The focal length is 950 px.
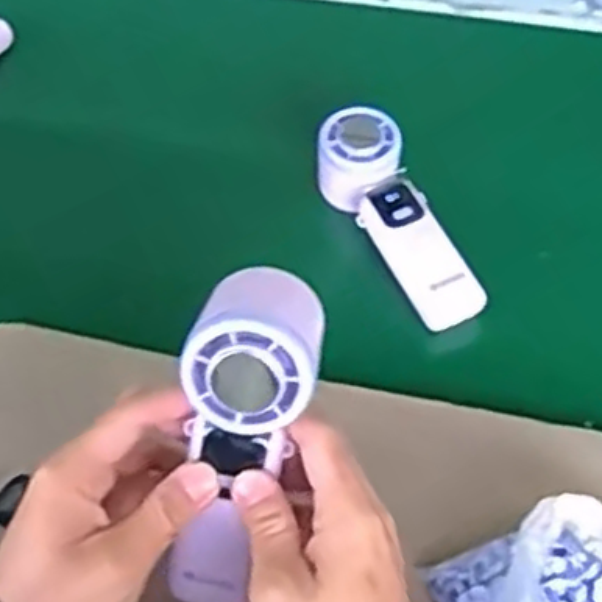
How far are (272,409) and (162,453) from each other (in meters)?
0.094

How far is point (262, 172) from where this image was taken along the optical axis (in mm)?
761

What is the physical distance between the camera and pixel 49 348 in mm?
591

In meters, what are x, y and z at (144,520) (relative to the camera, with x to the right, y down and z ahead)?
(-0.067, 0.093, 0.427)

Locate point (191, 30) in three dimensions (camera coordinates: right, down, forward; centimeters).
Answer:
(-9.4, -23.3, 80.1)

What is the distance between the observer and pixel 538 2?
0.797 metres

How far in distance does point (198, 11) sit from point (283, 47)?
8.5 cm

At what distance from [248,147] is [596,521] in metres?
0.407

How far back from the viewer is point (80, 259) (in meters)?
0.807

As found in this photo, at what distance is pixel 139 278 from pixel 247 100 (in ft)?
0.575

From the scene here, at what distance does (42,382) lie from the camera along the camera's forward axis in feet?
1.892

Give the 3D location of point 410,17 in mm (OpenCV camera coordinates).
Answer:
(95, -243, 791)

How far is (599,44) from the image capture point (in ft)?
2.531

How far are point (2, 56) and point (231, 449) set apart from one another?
1.570ft

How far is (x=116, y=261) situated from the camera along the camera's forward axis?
0.805 m

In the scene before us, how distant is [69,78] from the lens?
30.46 inches

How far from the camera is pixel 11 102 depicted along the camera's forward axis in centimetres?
76.1
